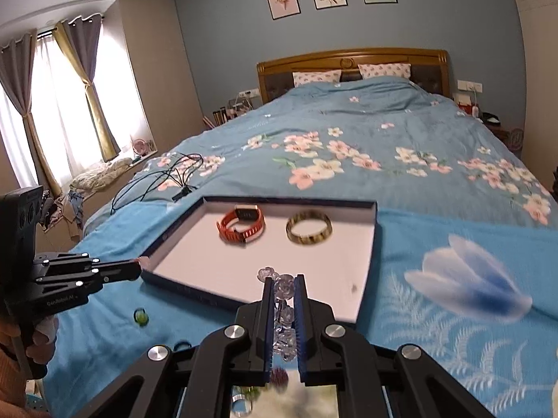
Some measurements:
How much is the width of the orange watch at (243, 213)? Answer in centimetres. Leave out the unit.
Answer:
6.9
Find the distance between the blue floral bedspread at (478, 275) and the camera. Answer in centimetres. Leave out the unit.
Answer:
20.8
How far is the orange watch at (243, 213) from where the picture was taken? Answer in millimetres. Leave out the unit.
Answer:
378
